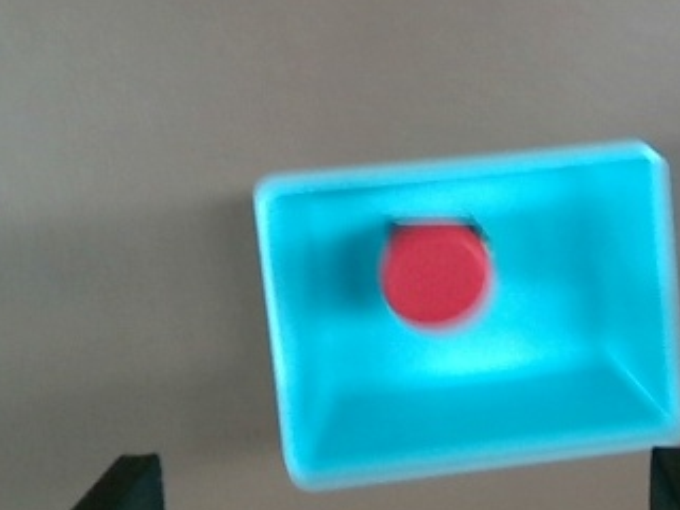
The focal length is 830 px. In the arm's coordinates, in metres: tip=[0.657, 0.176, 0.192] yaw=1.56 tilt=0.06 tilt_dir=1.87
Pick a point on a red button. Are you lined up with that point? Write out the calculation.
Red button: at (432, 279)
Going straight down, the gripper lands at: (412, 314)
Gap right in the picture ~ 0.007 m
Gap up in the picture ~ 0.012 m
Picture right, in the arm's axes = (cos(yaw), sin(yaw)) = (cos(1.56), sin(1.56)) = (0.011, 1.000)
Picture up, in the arm's axes = (-sin(yaw), cos(yaw)) = (-1.000, 0.011)
Move = gap right * picture right + gap up * picture up = 0.007 * (0.011, 1.000) + 0.012 * (-1.000, 0.011) = (-0.012, 0.007) m
New position = tip + move = (0.657, 0.176) + (-0.012, 0.007) = (0.645, 0.183) m
Length of the move = sqrt((-0.012)**2 + 0.007**2) = 0.014 m
Lined up (within 0.02 m)? 0.014 < 0.02, so yes
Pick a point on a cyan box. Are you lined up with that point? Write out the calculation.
Cyan box: at (287, 338)
Going straight down, the gripper lands at: (412, 314)
Gap right in the picture ~ -0.046 m
Gap up in the picture ~ -0.011 m
Picture right, in the arm's axes = (cos(yaw), sin(yaw)) = (cos(1.56), sin(1.56)) = (0.011, 1.000)
Picture up, in the arm's axes = (-sin(yaw), cos(yaw)) = (-1.000, 0.011)
Move = gap right * picture right + gap up * picture up = -0.046 * (0.011, 1.000) + (-0.011) * (-1.000, 0.011) = (0.010, -0.046) m
New position = tip + move = (0.657, 0.176) + (0.010, -0.046) = (0.667, 0.130) m
Length of the move = sqrt(0.010**2 + (-0.046)**2) = 0.047 m
Lined up (within 0.02 m)? 0.047 >= 0.02, so no
